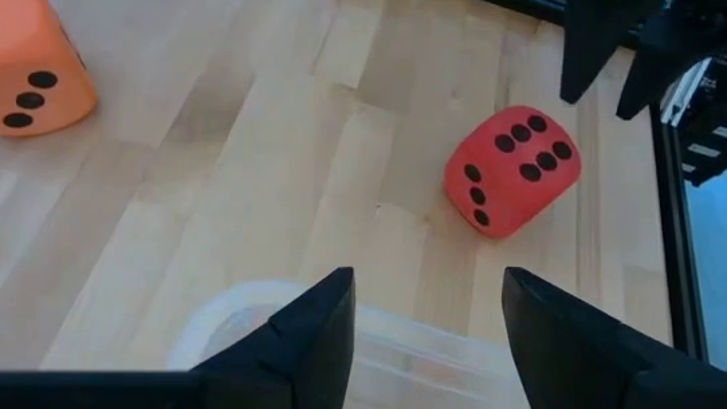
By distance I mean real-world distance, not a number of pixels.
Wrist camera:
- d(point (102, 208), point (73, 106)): 9 cm
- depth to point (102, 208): 34 cm
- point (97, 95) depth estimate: 39 cm
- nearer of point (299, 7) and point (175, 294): point (175, 294)
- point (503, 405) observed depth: 33 cm
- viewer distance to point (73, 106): 36 cm
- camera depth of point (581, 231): 41 cm
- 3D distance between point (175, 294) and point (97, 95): 19 cm
